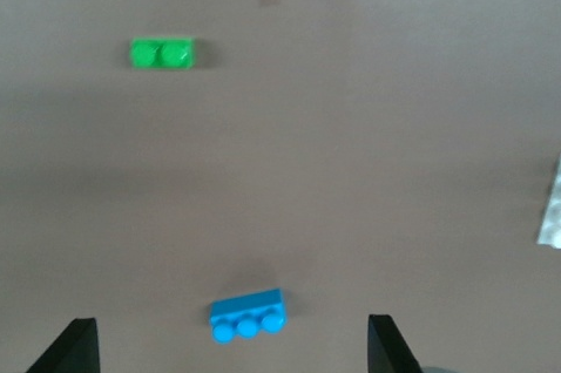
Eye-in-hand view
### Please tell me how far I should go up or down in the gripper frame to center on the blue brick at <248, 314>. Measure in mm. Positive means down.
180

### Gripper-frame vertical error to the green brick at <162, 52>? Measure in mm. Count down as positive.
-141

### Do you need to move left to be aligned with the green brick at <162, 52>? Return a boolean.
True

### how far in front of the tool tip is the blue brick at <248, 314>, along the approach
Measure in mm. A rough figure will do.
399

